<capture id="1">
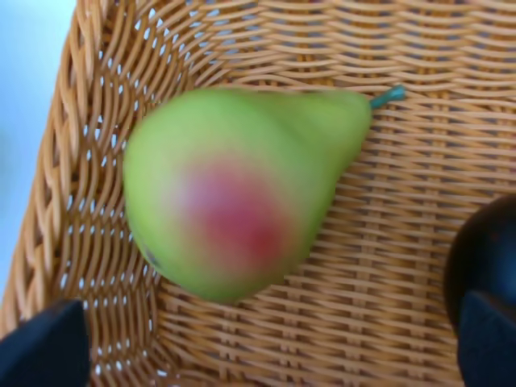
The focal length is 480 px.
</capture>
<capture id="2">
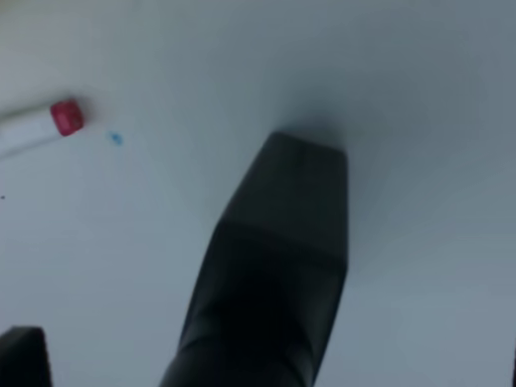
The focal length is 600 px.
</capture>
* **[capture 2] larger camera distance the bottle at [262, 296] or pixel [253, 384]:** the bottle at [262, 296]
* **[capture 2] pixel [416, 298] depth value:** 247 mm
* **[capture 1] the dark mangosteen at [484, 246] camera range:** 151 mm
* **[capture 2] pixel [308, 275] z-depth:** 140 mm
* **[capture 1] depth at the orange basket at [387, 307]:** 195 mm
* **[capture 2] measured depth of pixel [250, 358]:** 119 mm
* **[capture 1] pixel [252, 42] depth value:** 204 mm
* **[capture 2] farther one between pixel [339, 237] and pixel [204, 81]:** pixel [204, 81]
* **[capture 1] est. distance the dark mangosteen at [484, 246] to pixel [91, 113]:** 134 mm
